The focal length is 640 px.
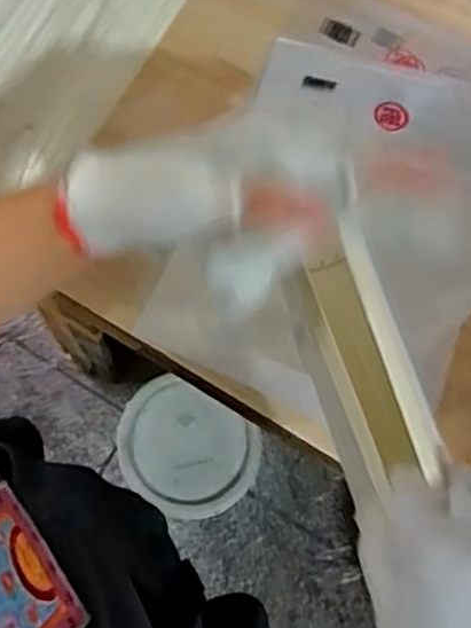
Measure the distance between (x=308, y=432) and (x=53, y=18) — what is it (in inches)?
15.87

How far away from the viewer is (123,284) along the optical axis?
1.949 ft

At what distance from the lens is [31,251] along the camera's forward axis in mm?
352

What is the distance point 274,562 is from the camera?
53.11 inches

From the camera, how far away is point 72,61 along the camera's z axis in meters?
0.520

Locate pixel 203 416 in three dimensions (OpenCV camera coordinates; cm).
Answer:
(-6.3, 17.7, 118.9)

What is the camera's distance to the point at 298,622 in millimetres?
1312

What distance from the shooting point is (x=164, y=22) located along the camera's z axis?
2.396 feet

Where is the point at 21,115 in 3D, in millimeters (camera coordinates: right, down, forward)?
(-161, -149, 456)

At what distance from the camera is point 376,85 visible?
0.726 metres

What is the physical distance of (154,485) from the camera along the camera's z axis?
1125mm

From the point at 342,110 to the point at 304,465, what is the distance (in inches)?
34.13

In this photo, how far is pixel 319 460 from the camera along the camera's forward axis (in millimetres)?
1399

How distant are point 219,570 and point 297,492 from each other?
215mm

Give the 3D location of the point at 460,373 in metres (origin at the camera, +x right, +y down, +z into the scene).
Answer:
(0.206, 0.050, 0.630)

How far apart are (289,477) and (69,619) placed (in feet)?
3.606
